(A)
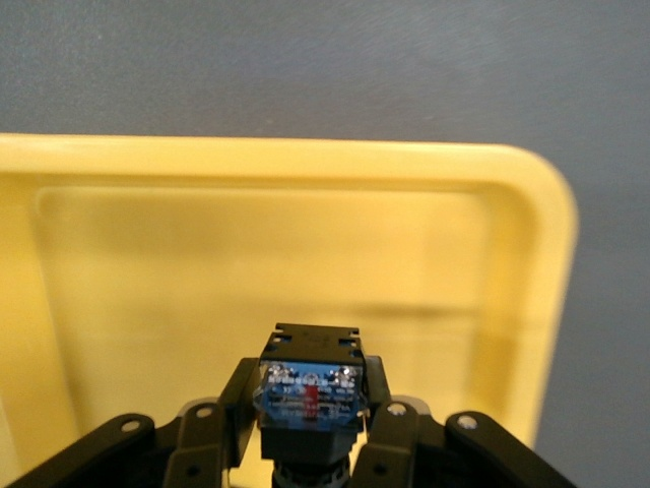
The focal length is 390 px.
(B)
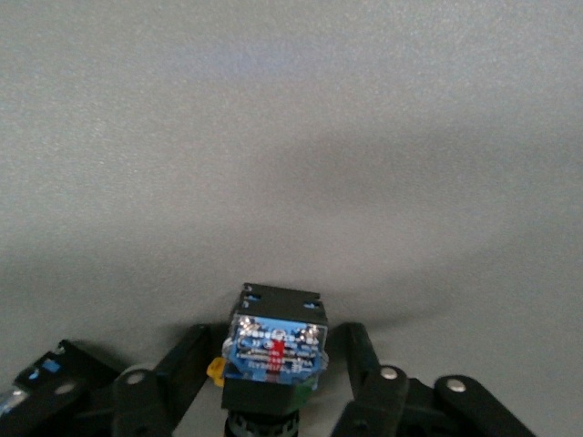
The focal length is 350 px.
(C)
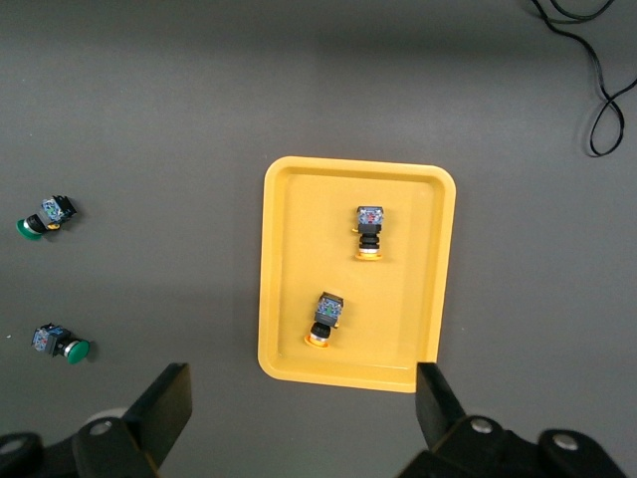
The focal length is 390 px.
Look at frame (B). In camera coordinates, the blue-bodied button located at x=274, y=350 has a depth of 125 mm.
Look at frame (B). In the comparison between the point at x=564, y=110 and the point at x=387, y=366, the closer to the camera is the point at x=387, y=366.
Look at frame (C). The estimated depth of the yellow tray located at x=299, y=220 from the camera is 573 mm.
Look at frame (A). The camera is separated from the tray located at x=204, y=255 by 189 mm.
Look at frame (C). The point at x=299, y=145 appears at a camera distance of 561 mm.
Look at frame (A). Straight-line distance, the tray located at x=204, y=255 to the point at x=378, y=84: 112 mm.
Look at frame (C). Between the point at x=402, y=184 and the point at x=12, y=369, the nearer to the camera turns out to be the point at x=402, y=184.
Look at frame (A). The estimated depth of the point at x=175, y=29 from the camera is 164 mm.
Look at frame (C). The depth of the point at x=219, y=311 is 611 mm.
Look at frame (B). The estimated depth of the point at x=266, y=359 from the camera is 125 mm.
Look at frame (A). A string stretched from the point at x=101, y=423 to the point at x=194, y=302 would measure 93 mm.
